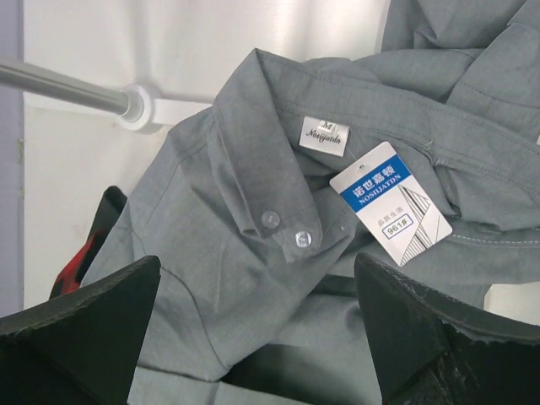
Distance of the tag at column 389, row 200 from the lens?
Approx. 24.1 cm.
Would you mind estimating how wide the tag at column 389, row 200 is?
Approx. 4.8 cm.
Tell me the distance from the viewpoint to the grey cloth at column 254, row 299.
Approx. 25.6 cm.
